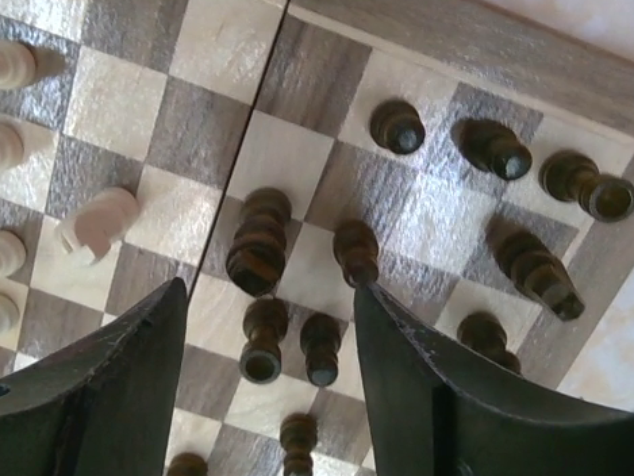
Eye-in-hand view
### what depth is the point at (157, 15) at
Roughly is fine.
16 centimeters

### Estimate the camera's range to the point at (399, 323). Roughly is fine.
11 centimeters

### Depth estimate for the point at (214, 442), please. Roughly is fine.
22 centimeters

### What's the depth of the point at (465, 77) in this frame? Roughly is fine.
17 centimeters

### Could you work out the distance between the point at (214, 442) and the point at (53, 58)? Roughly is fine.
16 centimeters

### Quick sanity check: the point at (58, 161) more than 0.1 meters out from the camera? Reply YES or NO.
YES

